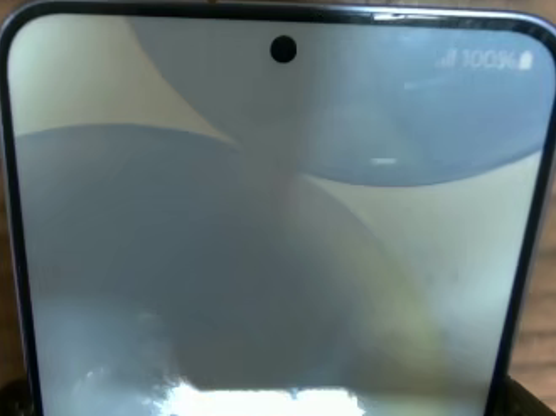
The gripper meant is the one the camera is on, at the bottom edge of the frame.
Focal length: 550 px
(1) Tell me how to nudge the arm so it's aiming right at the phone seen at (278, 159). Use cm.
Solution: 0.6 right and 4.7 up
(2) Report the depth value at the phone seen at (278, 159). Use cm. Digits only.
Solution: 7.3
